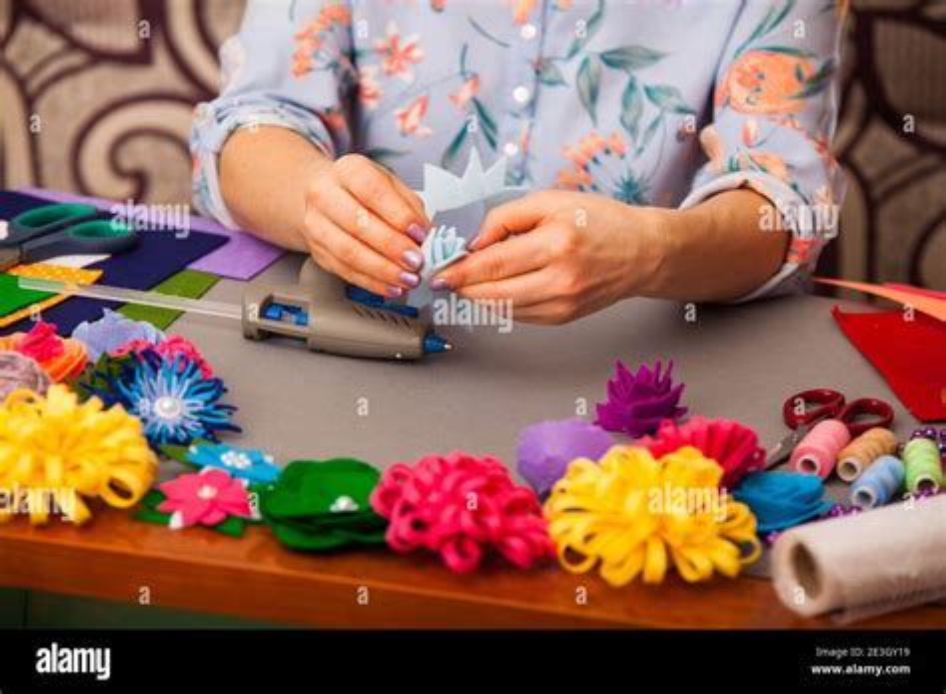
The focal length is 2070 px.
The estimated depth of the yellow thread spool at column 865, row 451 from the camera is 3.9 feet.
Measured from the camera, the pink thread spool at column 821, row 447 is 3.9 feet away.
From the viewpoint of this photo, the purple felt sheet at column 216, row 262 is 4.9 feet away.
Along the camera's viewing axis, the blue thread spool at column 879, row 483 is 3.8 feet out.
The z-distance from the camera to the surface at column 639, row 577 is 3.6 feet.
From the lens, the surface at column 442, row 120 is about 5.4 feet away.
